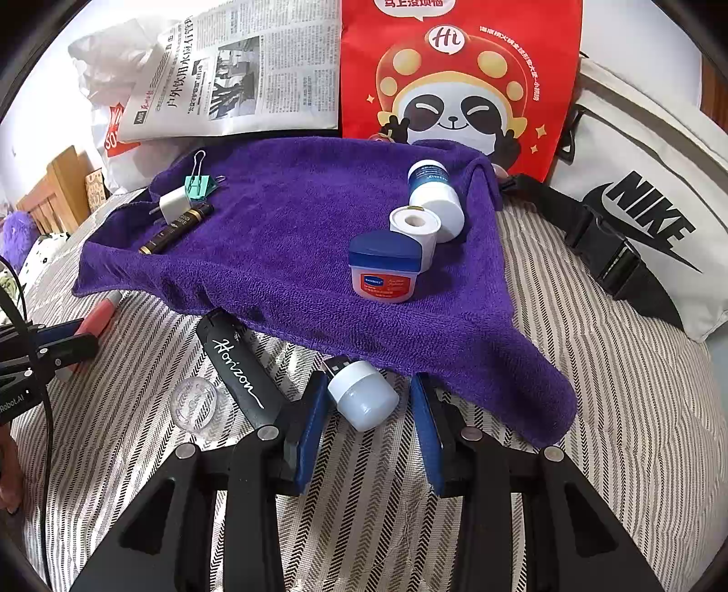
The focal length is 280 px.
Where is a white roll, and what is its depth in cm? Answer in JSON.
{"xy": [414, 228], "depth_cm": 14.6}
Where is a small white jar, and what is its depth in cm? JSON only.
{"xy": [364, 401], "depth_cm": 10.3}
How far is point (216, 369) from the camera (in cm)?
11.8
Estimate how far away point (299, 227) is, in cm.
19.6
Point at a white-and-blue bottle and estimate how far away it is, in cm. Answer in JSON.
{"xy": [432, 191], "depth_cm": 16.8}
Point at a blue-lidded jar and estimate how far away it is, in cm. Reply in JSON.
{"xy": [387, 269], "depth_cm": 13.2}
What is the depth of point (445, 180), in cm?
18.2
